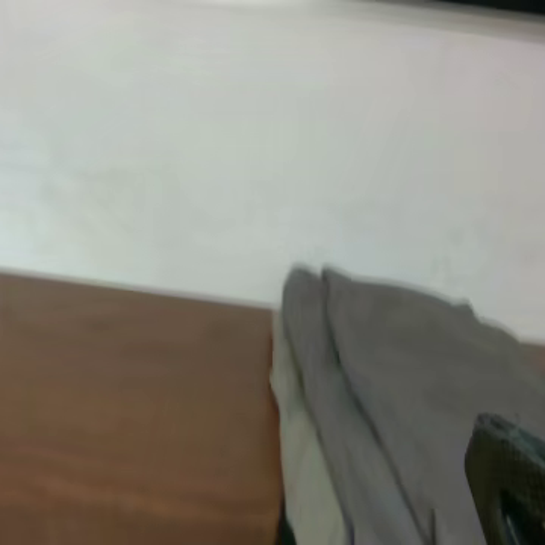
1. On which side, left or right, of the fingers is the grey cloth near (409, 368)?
right
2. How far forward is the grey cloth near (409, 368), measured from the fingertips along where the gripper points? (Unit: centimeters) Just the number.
28.4
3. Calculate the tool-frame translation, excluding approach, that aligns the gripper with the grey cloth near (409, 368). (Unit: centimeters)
15.9 right and 18.5 down
